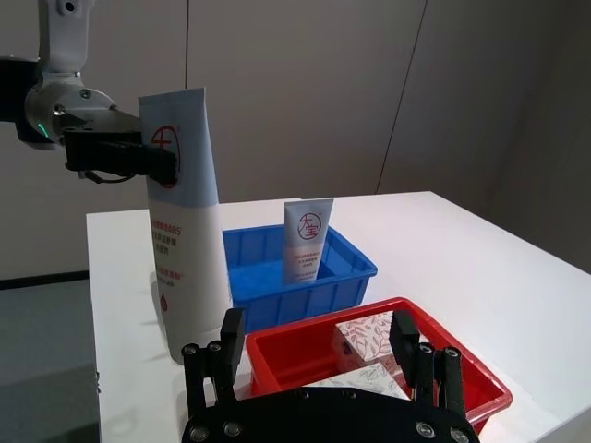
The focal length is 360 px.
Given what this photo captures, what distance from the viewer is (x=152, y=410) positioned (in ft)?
1.310

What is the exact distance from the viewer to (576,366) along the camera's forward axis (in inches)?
22.79

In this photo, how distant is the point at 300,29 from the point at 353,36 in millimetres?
227

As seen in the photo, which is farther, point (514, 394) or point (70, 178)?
point (70, 178)

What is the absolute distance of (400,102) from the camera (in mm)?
1652

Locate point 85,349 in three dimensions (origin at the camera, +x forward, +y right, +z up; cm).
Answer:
(119.2, -70.3, -41.8)

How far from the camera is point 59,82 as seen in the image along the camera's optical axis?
1.054 feet

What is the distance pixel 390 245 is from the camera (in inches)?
31.73

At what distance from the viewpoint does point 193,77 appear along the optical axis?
4.273ft

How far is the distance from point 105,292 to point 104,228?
18.2 centimetres

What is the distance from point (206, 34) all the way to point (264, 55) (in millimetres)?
221

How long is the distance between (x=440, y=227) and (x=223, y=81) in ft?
3.092

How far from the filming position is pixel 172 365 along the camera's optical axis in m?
0.448

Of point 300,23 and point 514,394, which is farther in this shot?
point 300,23

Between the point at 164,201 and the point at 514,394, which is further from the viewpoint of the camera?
the point at 514,394

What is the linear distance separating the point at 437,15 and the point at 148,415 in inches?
67.41

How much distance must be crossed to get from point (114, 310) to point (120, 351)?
79mm

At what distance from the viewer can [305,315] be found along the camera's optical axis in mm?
525

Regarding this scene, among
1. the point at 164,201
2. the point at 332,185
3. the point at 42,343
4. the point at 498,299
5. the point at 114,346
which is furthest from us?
the point at 332,185

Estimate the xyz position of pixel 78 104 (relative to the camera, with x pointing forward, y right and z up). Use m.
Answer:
(0.316, -0.193, 0.105)

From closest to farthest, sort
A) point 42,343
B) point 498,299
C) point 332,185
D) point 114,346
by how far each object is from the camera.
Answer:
point 114,346
point 498,299
point 42,343
point 332,185

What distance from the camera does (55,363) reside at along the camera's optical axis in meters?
1.141

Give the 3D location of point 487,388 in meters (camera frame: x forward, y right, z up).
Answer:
(0.401, 0.212, -0.184)
